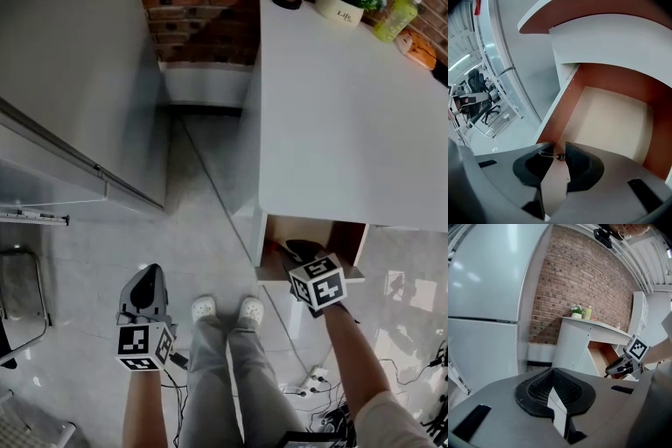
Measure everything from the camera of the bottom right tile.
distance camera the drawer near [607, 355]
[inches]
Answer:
About 18.6 in from the camera.
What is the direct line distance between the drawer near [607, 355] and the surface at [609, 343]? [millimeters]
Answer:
Close to 97 mm.
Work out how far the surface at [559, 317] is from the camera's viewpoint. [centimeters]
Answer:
It's about 80.8 cm away.
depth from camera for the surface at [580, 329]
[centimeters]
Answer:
Its depth is about 37.4 cm.
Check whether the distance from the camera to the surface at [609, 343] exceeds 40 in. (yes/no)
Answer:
no
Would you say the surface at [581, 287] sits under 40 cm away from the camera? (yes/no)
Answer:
no
